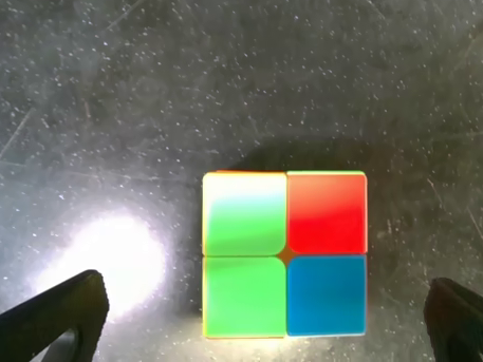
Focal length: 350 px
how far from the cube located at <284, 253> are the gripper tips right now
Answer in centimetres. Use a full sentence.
Measured at the fingertips, my distance to the cube located at <284, 253> is 0.9 centimetres.
